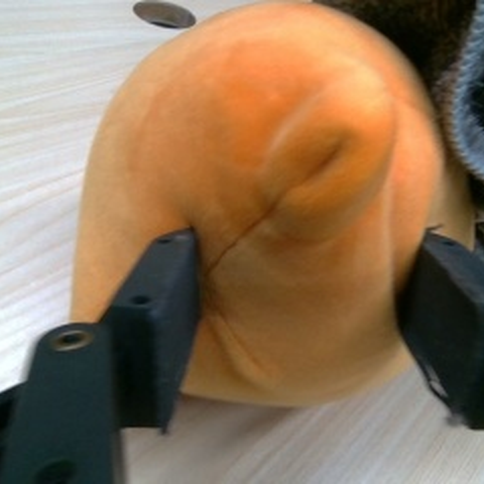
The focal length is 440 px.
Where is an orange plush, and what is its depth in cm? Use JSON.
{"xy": [269, 146], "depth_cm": 8.0}
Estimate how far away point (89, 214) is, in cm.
10.9
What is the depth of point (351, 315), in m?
0.092
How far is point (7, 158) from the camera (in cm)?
20.6
